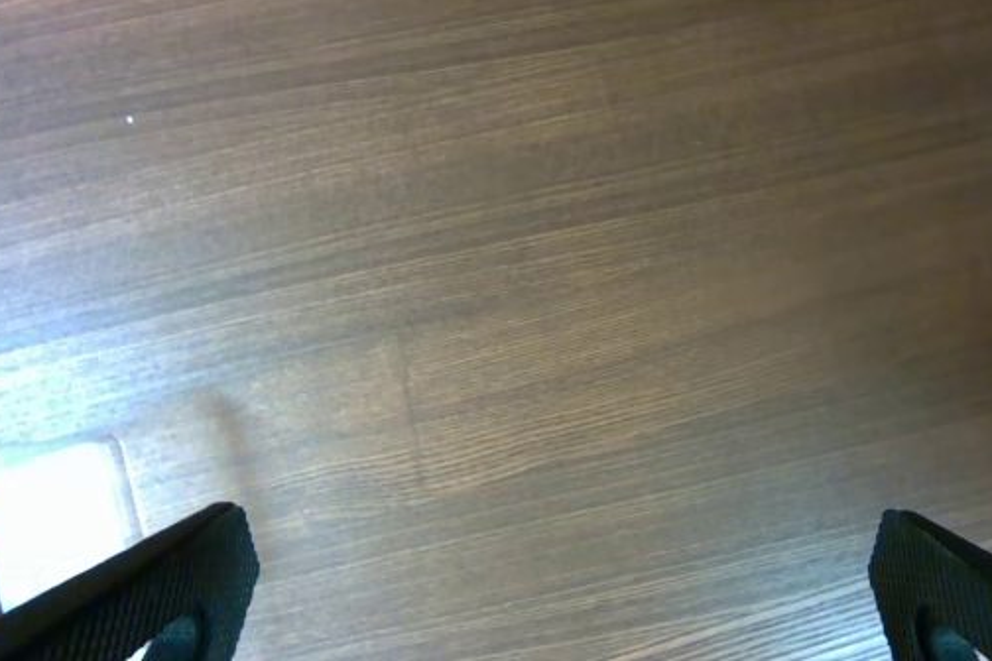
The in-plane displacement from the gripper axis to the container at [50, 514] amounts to 30.3 centimetres left and 19.5 centimetres down.
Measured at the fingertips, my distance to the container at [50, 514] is 41.8 centimetres.
